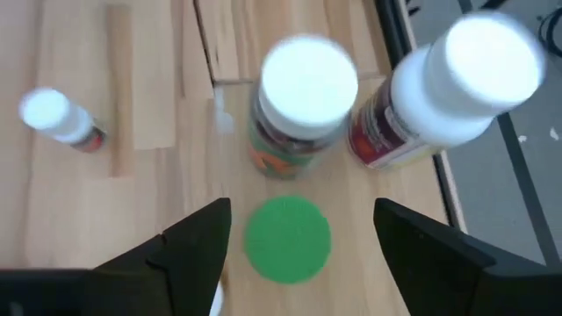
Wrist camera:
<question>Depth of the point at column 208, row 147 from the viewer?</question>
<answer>11.4 inches</answer>
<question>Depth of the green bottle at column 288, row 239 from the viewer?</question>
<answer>5.5 inches</answer>
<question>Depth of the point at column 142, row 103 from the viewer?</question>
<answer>11.6 inches</answer>
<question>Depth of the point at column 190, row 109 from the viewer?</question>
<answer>11.7 inches</answer>
